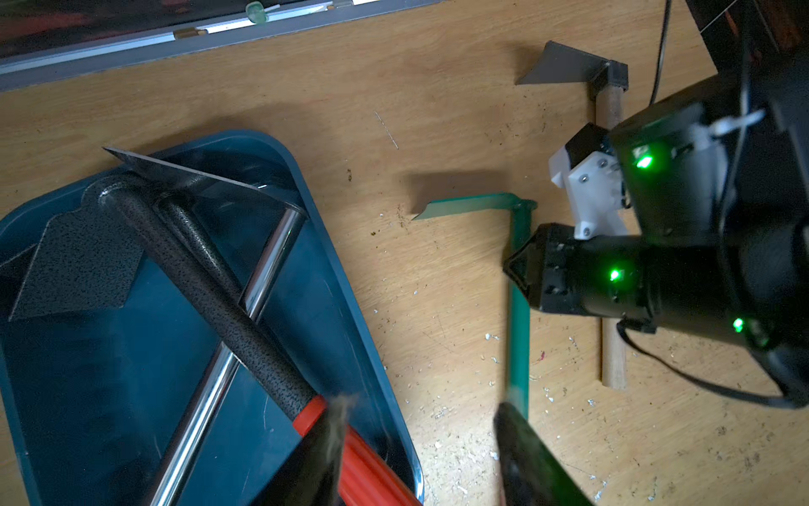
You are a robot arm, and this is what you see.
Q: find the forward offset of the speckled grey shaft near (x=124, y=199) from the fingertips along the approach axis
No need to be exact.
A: To be level with the speckled grey shaft near (x=124, y=199), the gripper must still advance 6 inches.
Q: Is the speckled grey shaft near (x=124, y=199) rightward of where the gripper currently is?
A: No
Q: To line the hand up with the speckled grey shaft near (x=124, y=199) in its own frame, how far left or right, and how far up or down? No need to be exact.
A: In the gripper's own frame, pointing the fingers straight at the speckled grey shaft near (x=124, y=199) calls for a shift of 9 inches to the left and 1 inch up.
